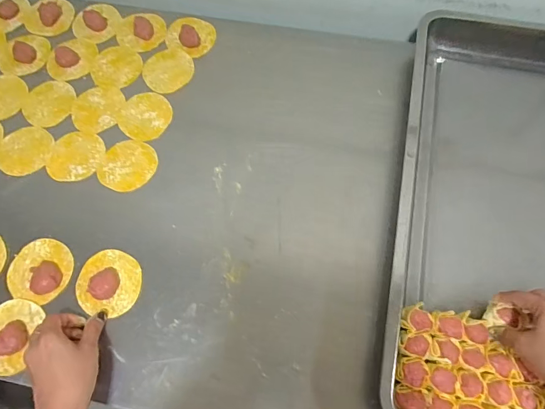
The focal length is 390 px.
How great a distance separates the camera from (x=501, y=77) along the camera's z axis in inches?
24.47

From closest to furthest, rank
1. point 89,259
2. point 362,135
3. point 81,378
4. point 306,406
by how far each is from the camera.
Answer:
point 81,378 → point 306,406 → point 89,259 → point 362,135

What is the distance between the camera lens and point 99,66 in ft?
2.065

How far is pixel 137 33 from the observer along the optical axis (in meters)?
0.651

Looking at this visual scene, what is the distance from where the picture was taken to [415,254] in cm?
50.6

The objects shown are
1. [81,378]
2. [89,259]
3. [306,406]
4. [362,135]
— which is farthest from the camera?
[362,135]

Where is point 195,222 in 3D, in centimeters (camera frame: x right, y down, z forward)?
(-10.3, 2.4, 52.5)

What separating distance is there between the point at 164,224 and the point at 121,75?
270 millimetres

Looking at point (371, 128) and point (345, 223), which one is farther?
point (371, 128)

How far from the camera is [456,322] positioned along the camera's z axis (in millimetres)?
437

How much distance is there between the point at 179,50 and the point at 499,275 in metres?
0.578

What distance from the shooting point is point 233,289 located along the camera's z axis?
0.490m

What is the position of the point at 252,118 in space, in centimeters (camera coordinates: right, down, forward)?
(-3.0, -13.2, 59.9)

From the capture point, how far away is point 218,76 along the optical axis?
62.8cm

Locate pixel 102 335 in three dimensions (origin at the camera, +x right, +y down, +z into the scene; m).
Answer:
(-0.204, 0.158, 0.470)

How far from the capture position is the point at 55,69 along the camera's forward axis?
62.4 centimetres

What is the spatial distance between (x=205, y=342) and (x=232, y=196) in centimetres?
19.1

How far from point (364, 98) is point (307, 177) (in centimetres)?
16.3

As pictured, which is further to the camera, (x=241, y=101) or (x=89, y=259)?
(x=241, y=101)

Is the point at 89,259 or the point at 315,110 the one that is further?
the point at 315,110

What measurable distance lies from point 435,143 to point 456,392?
13.14 inches

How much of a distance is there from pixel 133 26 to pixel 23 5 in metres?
0.201

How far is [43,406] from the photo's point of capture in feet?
1.228
